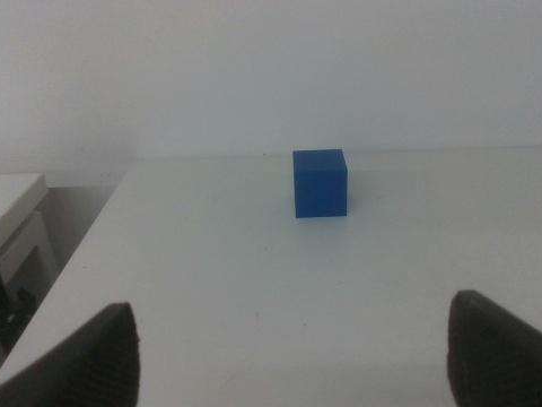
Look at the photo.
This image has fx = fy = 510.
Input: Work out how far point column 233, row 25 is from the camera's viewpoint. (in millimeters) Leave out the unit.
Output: 577
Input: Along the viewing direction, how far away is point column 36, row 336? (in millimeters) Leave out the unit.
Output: 374
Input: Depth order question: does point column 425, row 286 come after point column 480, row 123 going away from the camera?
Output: no
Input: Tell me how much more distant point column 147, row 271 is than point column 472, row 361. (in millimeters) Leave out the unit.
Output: 336
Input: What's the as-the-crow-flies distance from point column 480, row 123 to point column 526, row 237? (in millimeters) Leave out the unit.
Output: 206
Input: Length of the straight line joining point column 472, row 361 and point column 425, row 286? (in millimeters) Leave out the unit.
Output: 303
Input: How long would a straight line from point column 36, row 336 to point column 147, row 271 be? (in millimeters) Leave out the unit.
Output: 98
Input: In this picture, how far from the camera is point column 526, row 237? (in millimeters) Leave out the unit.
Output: 444
